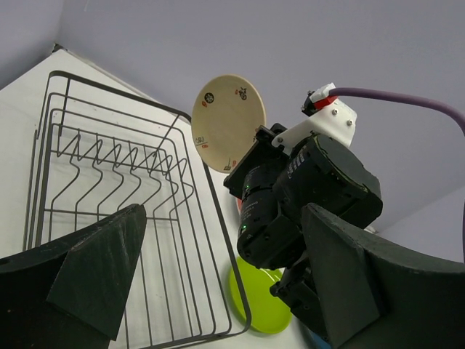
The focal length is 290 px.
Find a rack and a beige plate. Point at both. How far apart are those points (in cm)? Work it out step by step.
Rack: pixel (112, 149), depth ≈ 54.0 cm
Beige plate: pixel (228, 113), depth ≈ 44.7 cm
Offset across the image ≈ 22.9 cm
Depth offset = 54.0 - 44.7 = 9.3 cm
Total distance = √(offset across the image² + depth offset²) = √(22.9² + 9.3²) = 24.7 cm
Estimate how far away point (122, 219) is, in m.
0.12
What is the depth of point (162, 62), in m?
0.68
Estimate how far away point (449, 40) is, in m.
0.61
